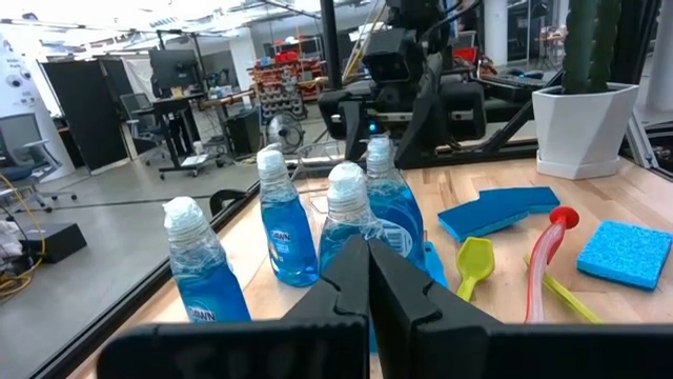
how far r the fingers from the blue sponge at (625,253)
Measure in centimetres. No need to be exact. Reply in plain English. The distance separating the blue sponge at (625,253) from the fingertips is 36 centimetres.
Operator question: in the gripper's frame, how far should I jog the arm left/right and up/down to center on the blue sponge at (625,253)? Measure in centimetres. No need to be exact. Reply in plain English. In the tool frame, pointing the fingers straight at the blue sponge at (625,253) calls for a shift of 28 centimetres right and 12 centimetres down.
